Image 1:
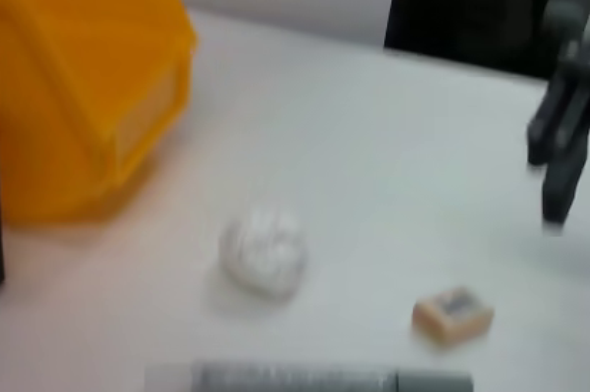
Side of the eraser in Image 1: right.
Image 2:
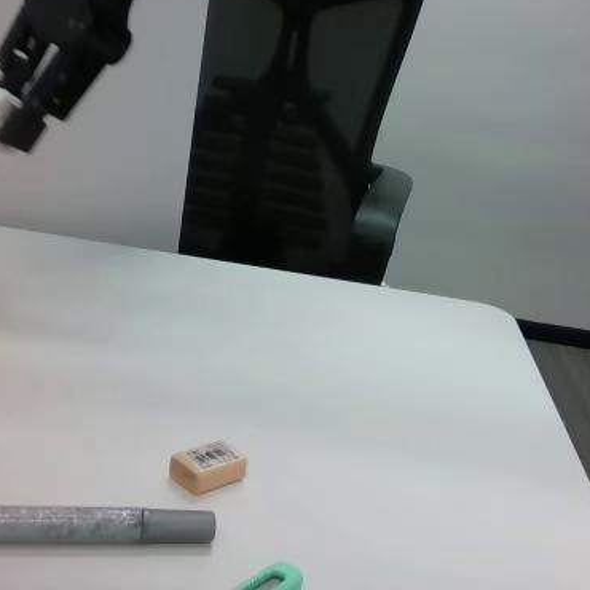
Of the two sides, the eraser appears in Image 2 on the left.
